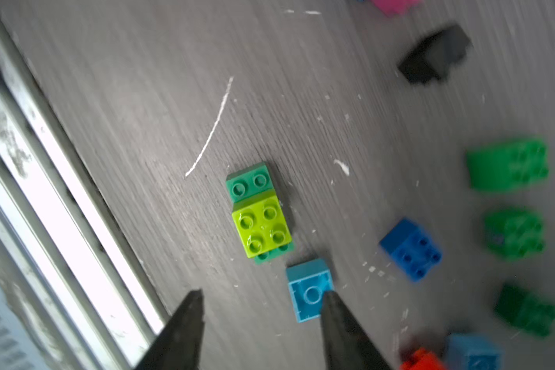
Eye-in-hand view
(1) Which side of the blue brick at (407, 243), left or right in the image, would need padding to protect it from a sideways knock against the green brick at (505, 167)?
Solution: Right.
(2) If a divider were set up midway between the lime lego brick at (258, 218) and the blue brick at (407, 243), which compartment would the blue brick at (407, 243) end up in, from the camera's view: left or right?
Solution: Right.
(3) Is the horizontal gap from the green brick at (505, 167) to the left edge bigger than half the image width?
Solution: Yes.
